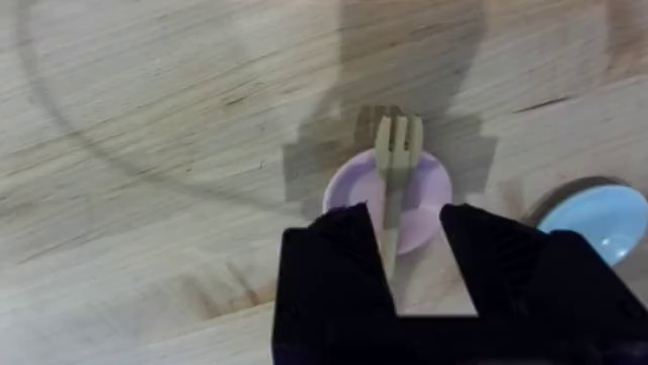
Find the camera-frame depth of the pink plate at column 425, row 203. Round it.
Relative to the camera, the pink plate at column 425, row 203 sits at a depth of 23 cm.
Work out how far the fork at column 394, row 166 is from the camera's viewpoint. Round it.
The fork at column 394, row 166 is at a depth of 21 cm.
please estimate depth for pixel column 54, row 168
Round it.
Along the camera's viewing axis, pixel column 54, row 168 is 21 cm out.
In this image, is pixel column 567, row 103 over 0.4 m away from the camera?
no
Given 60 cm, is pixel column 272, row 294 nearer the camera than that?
yes
